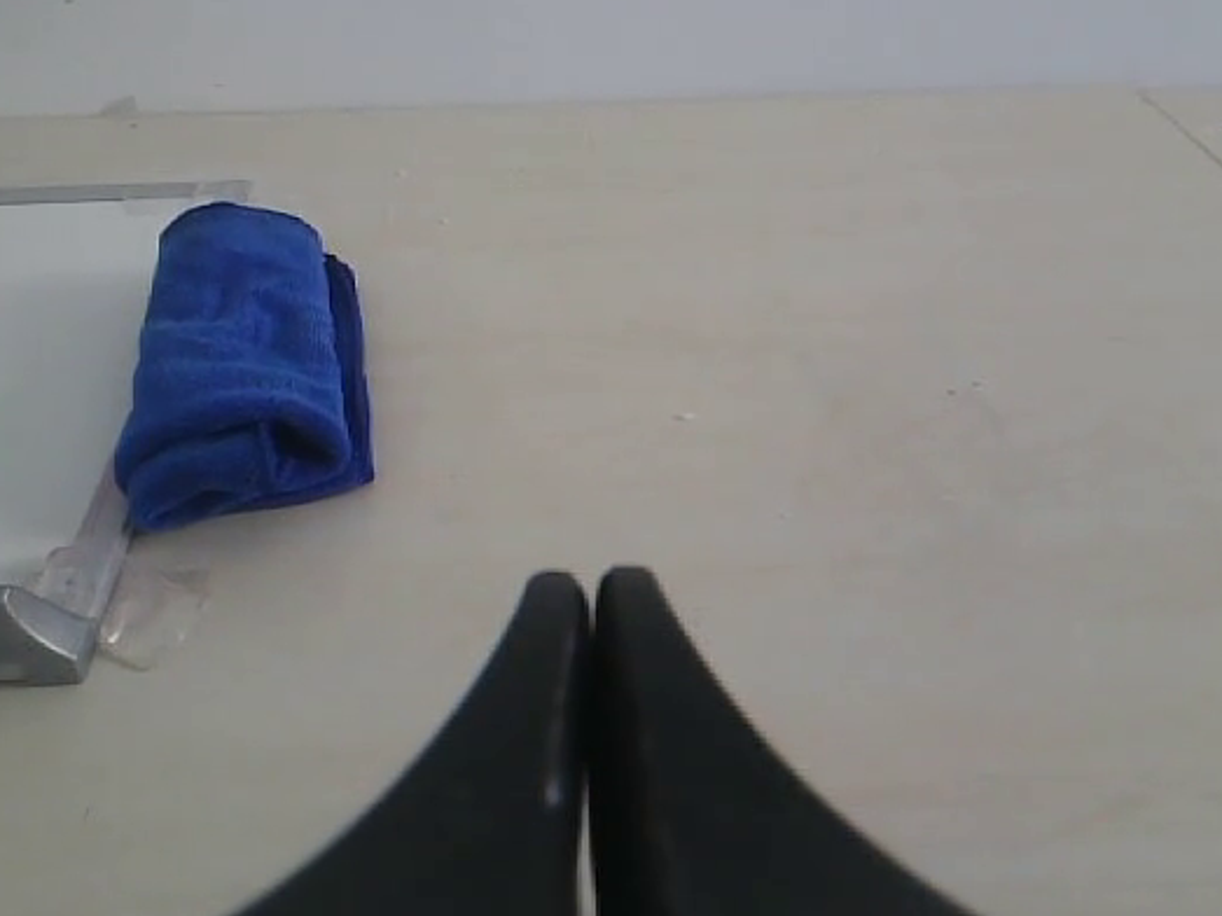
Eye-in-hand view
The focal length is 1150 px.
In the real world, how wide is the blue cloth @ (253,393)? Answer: About 3.4 in
